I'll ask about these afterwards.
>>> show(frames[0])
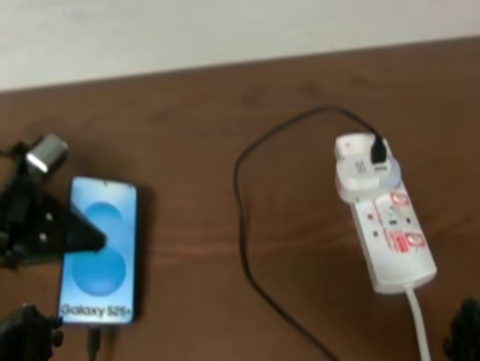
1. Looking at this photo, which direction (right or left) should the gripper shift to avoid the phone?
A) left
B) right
B) right
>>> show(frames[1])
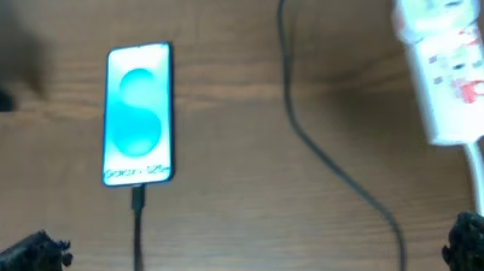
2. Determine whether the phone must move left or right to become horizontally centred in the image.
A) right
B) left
A) right
